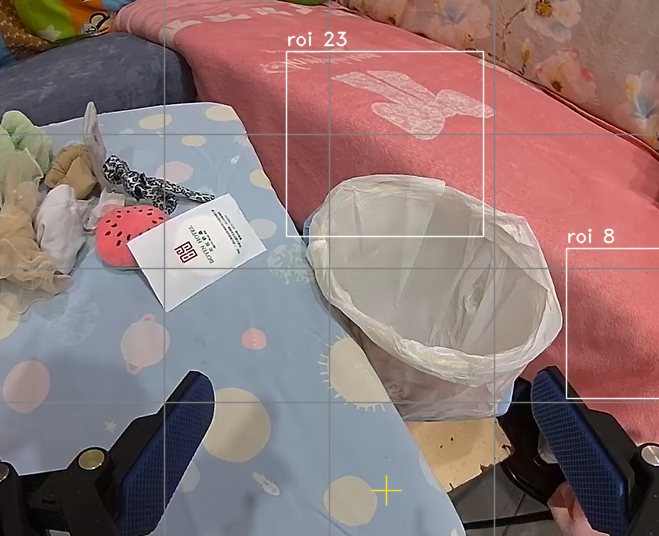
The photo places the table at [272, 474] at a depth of 22 cm.
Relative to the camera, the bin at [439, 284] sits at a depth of 50 cm.
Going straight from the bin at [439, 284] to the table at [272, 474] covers 35 cm.
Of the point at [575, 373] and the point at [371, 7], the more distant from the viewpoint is the point at [371, 7].
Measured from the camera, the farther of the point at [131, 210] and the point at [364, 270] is the point at [364, 270].
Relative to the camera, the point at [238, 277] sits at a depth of 33 cm.
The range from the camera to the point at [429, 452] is 48 cm.
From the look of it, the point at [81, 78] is 62 cm from the camera.
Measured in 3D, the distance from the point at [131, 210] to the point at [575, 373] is 52 cm.
